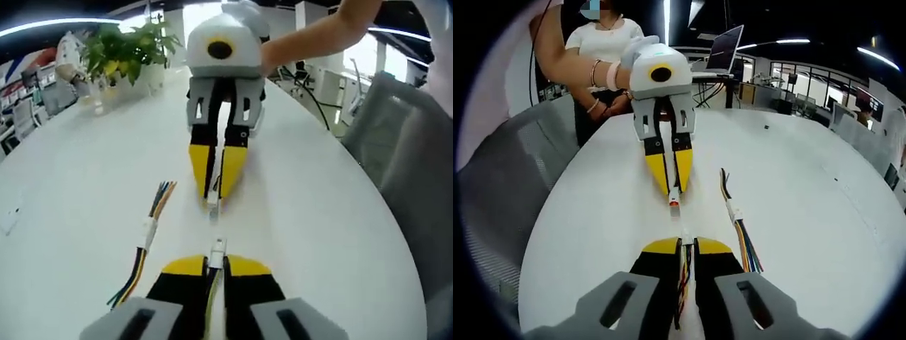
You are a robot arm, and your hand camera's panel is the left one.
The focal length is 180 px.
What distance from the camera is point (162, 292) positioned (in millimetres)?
59

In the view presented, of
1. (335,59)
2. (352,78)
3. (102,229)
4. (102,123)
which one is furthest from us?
(335,59)

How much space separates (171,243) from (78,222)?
12.6 centimetres

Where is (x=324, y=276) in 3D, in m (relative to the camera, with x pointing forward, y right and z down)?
(0.118, 0.083, 0.089)

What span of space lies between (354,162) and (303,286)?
0.23m

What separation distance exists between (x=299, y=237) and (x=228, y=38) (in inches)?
7.53

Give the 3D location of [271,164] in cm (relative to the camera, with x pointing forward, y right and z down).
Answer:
(24.3, 6.2, -0.8)

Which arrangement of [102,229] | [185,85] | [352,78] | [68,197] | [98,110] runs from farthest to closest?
[352,78] → [185,85] → [98,110] → [68,197] → [102,229]

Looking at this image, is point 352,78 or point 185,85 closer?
point 185,85

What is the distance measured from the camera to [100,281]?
0.11 m

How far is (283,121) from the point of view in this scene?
0.37 m

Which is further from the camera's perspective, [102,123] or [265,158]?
[102,123]

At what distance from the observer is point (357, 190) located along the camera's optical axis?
0.648 feet

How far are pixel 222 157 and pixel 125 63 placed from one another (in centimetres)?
51.3

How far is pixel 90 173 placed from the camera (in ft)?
0.76

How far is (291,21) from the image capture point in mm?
3708

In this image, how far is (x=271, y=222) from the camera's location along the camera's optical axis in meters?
0.17

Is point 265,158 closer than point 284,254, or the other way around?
point 284,254

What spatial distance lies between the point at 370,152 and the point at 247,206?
0.25 meters

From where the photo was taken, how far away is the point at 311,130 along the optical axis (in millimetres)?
332

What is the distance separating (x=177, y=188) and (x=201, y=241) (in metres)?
0.08

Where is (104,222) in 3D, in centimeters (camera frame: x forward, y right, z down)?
(16.3, -13.4, 5.8)

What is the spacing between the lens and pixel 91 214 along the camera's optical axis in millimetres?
169
